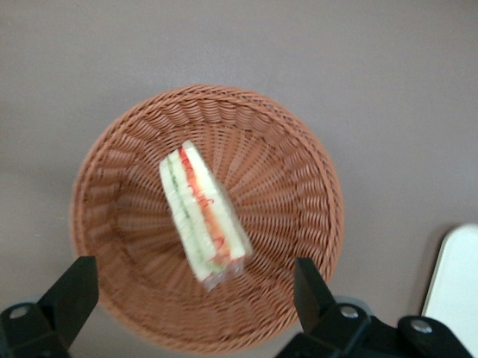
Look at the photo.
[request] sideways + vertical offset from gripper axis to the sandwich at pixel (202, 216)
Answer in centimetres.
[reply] 0.6 to the left, 2.8 down
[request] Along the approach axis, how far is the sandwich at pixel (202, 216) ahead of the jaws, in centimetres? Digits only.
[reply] 14.5
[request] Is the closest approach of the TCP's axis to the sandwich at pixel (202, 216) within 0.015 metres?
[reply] no
